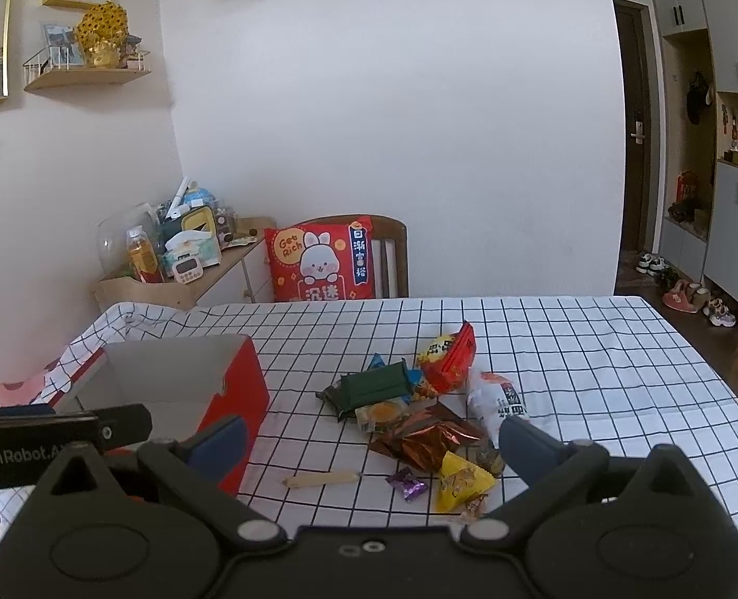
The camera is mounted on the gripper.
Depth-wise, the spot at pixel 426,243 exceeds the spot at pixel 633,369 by 0.87 metres.
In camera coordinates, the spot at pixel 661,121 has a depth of 2.05 metres.
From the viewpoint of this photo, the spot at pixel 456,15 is 0.98 metres away.
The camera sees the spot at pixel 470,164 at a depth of 1.20 metres.
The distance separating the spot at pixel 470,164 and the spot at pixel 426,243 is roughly 0.32 metres.
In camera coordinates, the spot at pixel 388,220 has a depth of 1.26 metres.
